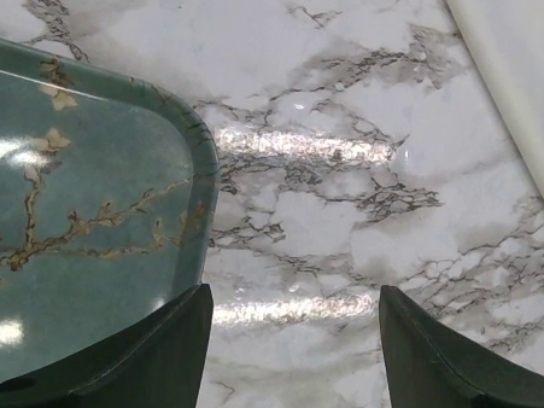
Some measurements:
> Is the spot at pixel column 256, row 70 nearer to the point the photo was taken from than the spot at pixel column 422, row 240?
Yes.
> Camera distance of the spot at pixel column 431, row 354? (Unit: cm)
8.5 centimeters.
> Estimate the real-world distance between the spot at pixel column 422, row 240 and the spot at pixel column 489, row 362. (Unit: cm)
26.4 centimeters.
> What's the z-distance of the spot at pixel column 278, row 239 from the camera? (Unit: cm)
29.6 centimeters.
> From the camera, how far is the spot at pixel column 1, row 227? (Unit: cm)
24.0 centimeters.
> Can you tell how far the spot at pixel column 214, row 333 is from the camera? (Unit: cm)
28.9 centimeters.
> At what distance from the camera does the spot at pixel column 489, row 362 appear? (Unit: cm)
8.0 centimeters.
